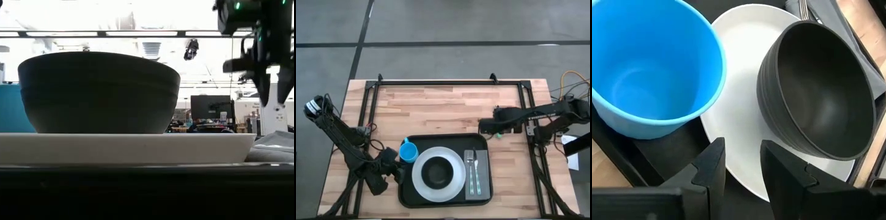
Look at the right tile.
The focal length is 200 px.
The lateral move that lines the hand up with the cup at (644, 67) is 3.4 inches to the left.
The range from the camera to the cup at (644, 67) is 7.2 inches.
